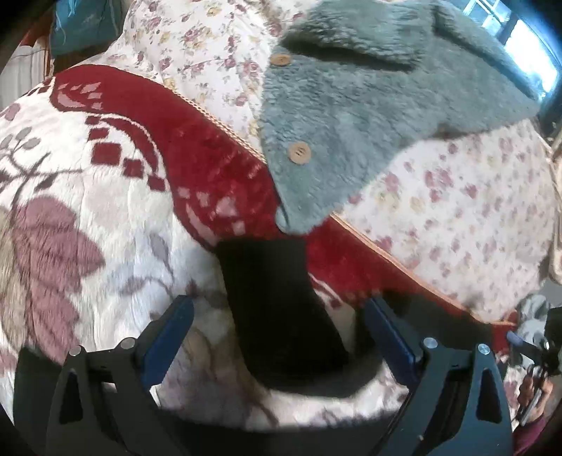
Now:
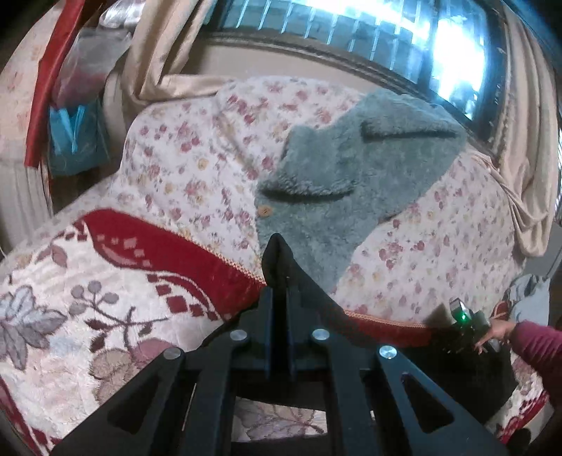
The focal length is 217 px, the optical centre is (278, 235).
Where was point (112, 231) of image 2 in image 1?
[78, 80]
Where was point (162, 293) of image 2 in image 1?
[93, 137]
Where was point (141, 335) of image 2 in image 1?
[36, 190]
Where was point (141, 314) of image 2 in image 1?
[52, 161]
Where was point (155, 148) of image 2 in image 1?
[162, 1]
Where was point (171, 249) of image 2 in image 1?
[137, 93]
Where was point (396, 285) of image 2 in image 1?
[434, 228]
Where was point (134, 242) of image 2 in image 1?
[95, 87]
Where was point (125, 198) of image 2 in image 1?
[116, 58]
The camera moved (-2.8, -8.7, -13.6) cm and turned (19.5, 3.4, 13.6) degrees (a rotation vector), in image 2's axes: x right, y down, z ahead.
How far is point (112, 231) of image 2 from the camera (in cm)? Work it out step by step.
Same point in image 1: (78, 80)
Lens distortion: too large to triangulate
Estimated depth ≈ 30.8 cm
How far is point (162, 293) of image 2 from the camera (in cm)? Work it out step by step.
Same point in image 1: (93, 137)
Lens distortion: too large to triangulate
Estimated depth ≈ 27.6 cm
